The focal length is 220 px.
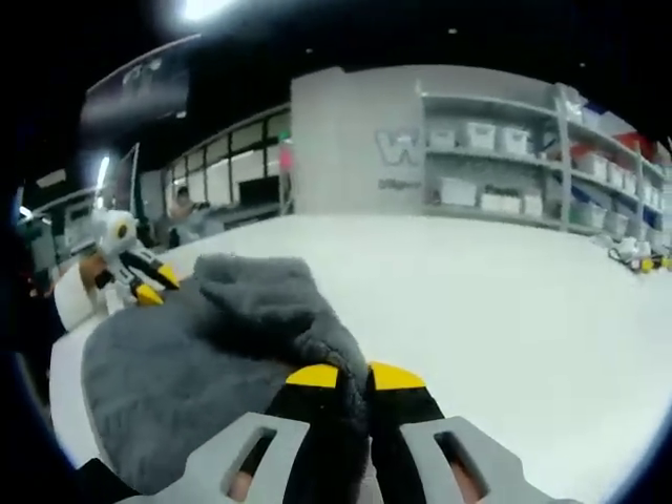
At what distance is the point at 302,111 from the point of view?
2430mm

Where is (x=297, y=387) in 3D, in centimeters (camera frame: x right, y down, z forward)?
(-2.1, 5.1, 7.7)

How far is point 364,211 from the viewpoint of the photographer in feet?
8.937

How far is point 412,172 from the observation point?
2393 millimetres

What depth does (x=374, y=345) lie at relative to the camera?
17.7 centimetres

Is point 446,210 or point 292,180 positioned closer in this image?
point 446,210

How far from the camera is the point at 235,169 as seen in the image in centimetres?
381.9

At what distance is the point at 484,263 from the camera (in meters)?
0.351

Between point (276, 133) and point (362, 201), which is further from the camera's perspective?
point (276, 133)

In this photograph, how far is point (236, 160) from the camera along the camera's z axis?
3744 mm

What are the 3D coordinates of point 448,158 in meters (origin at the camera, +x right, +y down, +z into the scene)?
(1.122, -1.187, 2.178)

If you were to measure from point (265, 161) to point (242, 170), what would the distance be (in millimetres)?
632

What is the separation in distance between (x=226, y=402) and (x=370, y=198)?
2.709m

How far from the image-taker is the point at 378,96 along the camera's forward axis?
218.3 centimetres

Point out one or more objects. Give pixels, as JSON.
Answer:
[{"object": "fabric", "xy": [284, 305]}]

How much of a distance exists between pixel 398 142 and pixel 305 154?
120.3 cm

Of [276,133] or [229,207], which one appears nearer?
[229,207]

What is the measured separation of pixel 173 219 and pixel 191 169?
9.630ft
